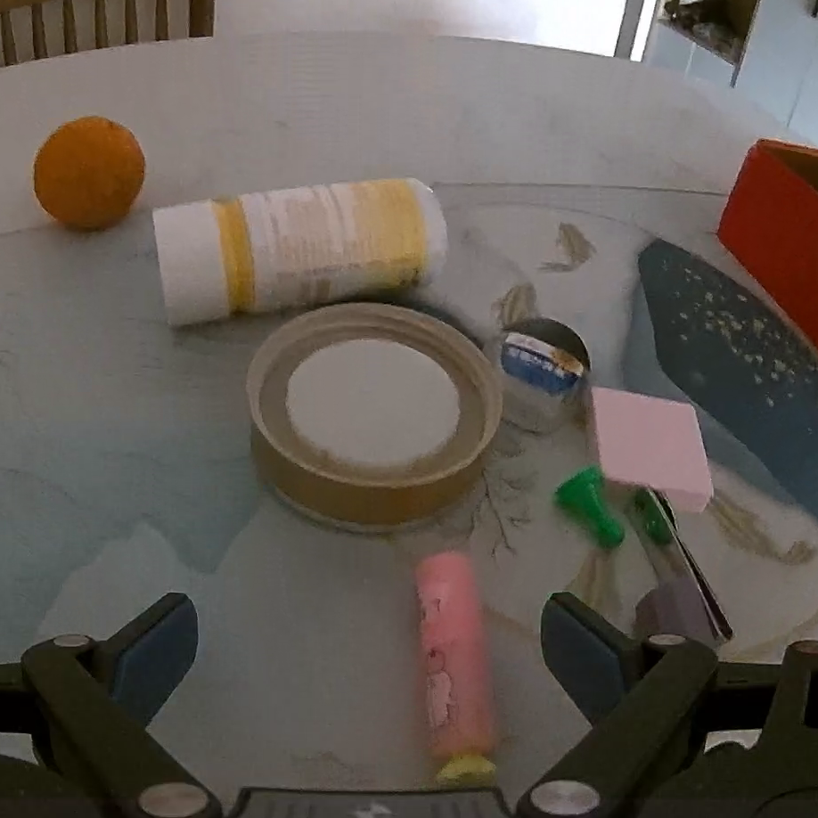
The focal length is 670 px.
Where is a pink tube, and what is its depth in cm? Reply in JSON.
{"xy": [453, 636], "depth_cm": 15.9}
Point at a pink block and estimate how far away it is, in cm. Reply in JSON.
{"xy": [646, 439], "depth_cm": 21.2}
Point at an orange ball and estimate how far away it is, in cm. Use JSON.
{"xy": [92, 158], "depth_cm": 25.6}
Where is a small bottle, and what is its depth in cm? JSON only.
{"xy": [295, 246], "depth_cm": 22.4}
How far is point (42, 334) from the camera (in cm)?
23.8
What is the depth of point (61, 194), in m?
0.259
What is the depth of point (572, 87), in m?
0.470
